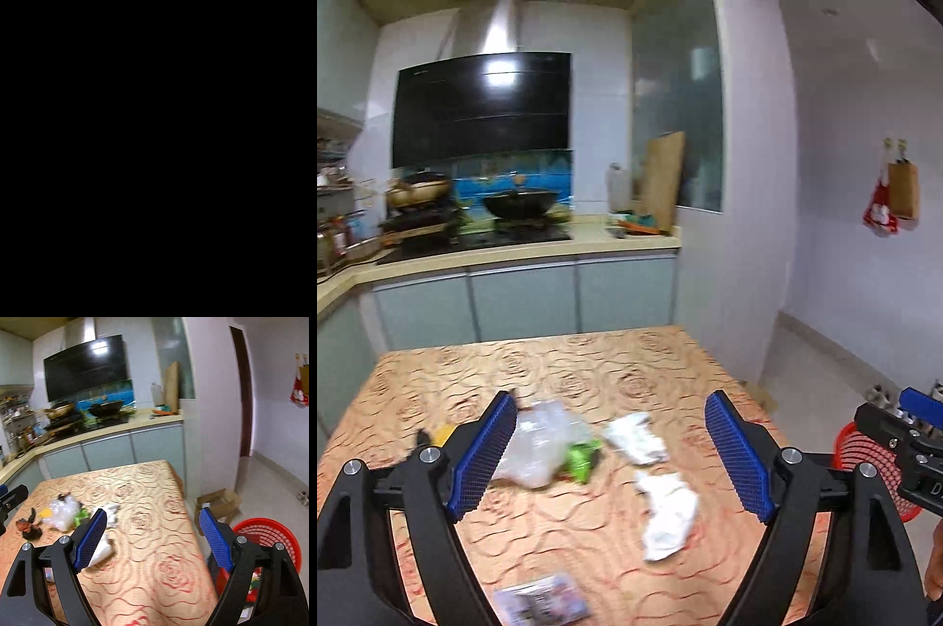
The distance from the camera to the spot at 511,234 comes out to 41.7 in.
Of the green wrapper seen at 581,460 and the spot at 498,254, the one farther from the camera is the spot at 498,254.
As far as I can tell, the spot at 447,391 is 15.3 in from the camera.
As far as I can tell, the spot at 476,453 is 2.8 in from the camera.
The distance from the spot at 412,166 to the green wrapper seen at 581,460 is 57.2 in.
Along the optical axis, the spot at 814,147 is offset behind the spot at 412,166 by 24.8 in.
